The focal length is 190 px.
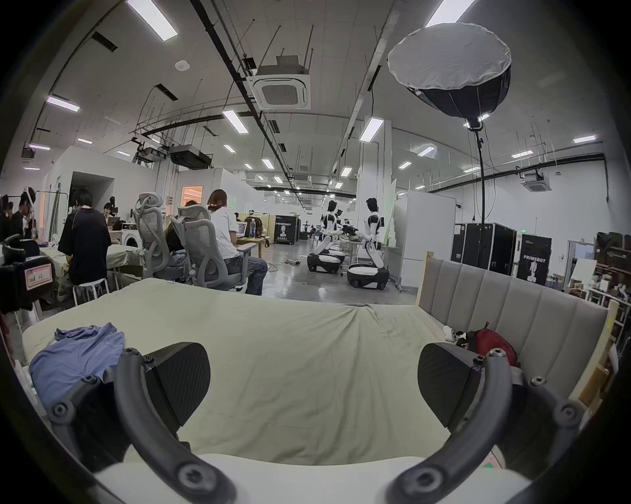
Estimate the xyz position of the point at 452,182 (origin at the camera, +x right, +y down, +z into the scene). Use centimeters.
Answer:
(586.2, -299.8, 623.7)

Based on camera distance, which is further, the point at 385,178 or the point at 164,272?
the point at 385,178

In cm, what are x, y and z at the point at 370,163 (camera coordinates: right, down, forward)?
(180.8, -295.0, 557.8)

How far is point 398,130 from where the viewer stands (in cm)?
546.9

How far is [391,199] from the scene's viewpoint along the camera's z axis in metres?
3.60

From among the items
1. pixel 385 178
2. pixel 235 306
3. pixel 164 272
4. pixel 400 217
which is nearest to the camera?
pixel 235 306

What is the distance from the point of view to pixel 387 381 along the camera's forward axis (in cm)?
47.2

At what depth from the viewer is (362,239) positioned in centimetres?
305.6

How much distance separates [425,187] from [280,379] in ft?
28.11

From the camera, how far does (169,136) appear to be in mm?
4580

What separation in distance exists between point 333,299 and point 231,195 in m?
6.07

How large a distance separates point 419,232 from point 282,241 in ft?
18.20

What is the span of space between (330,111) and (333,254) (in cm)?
463.2

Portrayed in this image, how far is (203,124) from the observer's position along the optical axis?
502.6 cm

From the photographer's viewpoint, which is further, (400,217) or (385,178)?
(385,178)

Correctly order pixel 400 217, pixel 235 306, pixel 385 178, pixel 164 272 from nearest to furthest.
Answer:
pixel 235 306, pixel 164 272, pixel 400 217, pixel 385 178

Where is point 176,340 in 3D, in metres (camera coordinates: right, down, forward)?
(-0.518, 0.329, 0.523)

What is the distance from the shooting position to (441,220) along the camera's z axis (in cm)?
277.9

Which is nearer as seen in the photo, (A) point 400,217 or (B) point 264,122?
(A) point 400,217

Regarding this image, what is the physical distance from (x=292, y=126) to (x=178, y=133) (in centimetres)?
442.3

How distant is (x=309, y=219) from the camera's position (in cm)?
764.0

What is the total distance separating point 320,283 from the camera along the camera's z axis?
316.6 cm

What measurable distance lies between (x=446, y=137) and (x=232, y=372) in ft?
26.35
